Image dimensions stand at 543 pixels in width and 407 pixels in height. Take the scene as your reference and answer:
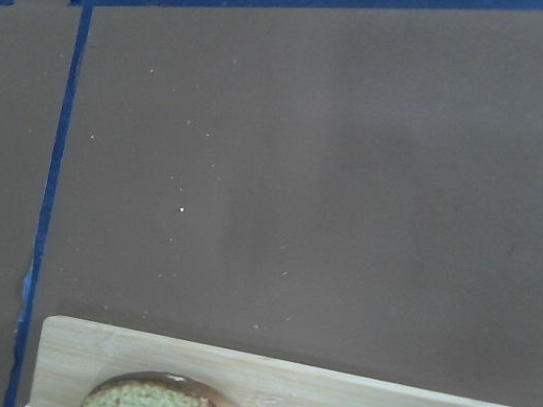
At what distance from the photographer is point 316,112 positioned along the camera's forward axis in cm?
32.1

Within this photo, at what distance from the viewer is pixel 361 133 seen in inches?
12.31

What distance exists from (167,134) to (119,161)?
0.138 ft

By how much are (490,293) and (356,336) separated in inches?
3.18

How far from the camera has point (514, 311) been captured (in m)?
0.281

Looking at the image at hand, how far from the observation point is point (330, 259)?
0.307 metres

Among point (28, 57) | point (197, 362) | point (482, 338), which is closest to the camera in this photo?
point (482, 338)

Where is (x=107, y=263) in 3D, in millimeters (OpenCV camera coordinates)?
(-118, 43, 342)

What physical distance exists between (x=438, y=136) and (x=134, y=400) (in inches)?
9.62

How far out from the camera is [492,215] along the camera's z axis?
0.290 m

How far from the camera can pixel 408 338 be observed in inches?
11.45

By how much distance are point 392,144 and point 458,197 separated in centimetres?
5.0

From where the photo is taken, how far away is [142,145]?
34.8cm

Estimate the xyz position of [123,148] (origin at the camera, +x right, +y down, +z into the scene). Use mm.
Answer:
(-109, -41, 351)

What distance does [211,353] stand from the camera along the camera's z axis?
305 millimetres

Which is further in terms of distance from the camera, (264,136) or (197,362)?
(264,136)

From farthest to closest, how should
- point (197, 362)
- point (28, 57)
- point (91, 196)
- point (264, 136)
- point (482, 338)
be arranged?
point (28, 57)
point (91, 196)
point (264, 136)
point (197, 362)
point (482, 338)

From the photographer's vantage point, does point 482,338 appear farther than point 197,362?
No

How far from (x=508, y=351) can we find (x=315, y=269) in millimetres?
117

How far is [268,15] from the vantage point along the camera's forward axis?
1.109 feet

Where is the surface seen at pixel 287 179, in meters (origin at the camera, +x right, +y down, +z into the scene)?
(0.010, -0.016, 0.320)

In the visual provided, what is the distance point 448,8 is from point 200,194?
0.200 m

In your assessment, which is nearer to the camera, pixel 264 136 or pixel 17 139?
pixel 264 136
